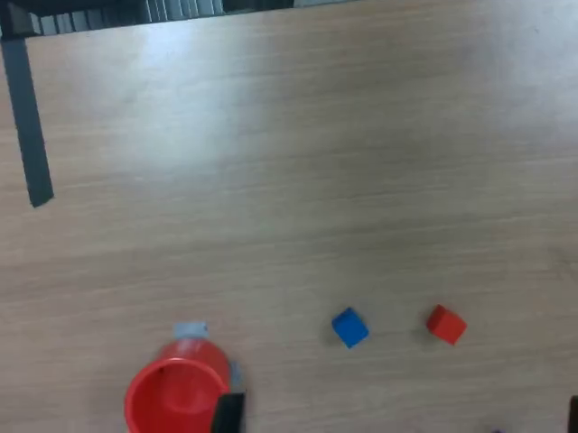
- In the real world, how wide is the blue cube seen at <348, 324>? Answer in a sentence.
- For the blue cube seen at <348, 324>, the width is 2.6 cm.
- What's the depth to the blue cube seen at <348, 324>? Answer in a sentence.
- The distance from the camera to the blue cube seen at <348, 324> is 53.5 cm.
